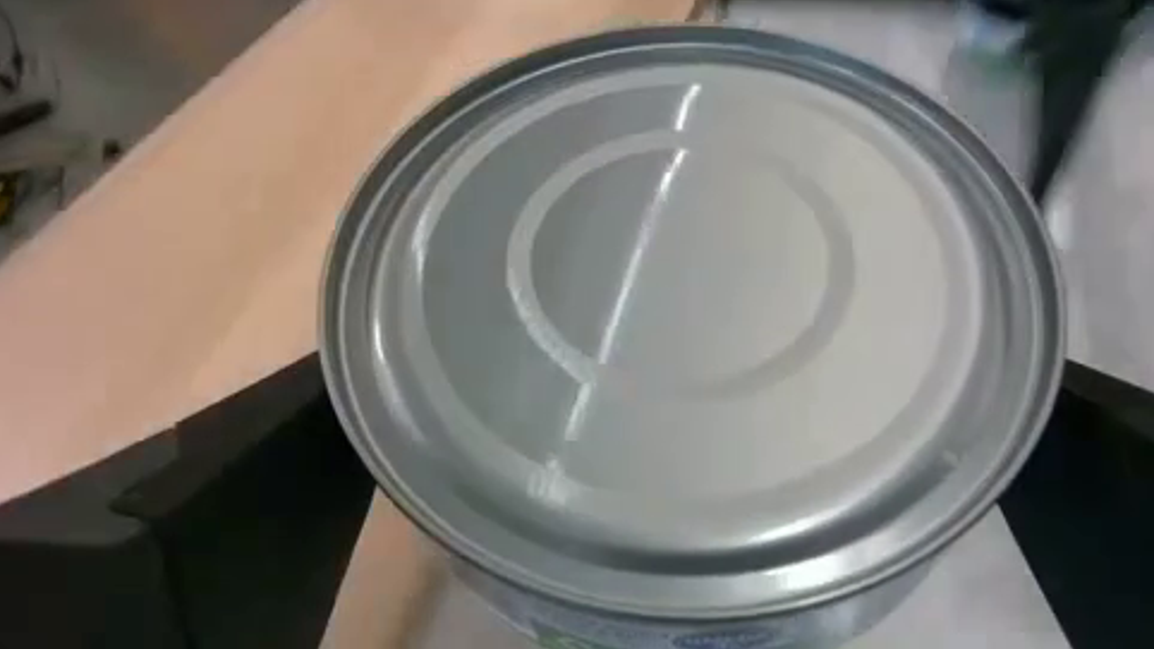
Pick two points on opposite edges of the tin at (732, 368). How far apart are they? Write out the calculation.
Actual size ≈ 7.9 cm
Edge pixels: (458, 94), (927, 563)
Size in pixels = √((927 - 458)² + (563 - 94)²) = 663 px
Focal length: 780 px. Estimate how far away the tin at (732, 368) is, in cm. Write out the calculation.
Depth = focal length · actual size / size in pixels = 780 · 7.9 / 663 = 9.3 cm
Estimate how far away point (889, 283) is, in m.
0.087
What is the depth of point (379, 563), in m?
0.163
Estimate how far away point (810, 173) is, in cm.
9.7
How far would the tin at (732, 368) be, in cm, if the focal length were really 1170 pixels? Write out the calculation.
Depth = focal length · actual size / size in pixels = 1170 · 7.9 / 663 = 13.9 cm
